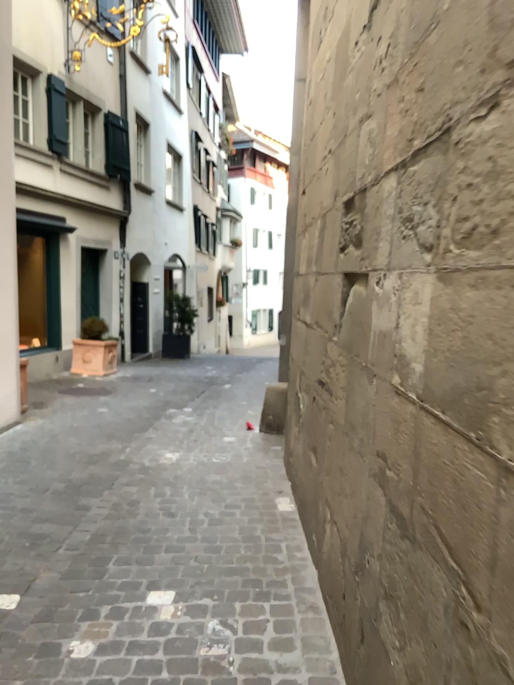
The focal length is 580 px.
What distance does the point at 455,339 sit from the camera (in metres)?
1.10

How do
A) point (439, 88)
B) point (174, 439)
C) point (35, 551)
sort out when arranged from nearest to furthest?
point (439, 88), point (35, 551), point (174, 439)

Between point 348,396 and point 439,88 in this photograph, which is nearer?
point 439,88

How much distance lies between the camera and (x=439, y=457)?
3.80 ft

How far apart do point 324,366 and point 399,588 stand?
1440 millimetres

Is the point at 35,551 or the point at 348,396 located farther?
the point at 35,551

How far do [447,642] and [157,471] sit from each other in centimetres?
317

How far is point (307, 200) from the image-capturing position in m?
3.69

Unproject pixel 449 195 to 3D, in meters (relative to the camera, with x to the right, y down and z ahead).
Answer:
(0.40, -0.29, 1.20)

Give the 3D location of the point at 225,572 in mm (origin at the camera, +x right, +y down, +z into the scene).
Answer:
(-138, 1060, 2566)

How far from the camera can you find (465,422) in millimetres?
1001

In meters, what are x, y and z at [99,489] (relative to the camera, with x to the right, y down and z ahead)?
(-0.99, 0.98, 3.63)

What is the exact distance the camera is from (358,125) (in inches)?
88.3

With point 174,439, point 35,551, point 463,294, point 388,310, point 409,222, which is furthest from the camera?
point 174,439

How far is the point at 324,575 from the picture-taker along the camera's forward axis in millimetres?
2268

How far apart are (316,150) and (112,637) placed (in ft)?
9.04

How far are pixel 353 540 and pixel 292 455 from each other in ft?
5.81

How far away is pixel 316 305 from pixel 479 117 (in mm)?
2138

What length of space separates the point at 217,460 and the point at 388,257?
2.98m

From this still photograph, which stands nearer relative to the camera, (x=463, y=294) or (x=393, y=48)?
(x=463, y=294)

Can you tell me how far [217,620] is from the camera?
2.19 m

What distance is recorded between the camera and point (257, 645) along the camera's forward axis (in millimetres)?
2053

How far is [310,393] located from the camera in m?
3.15
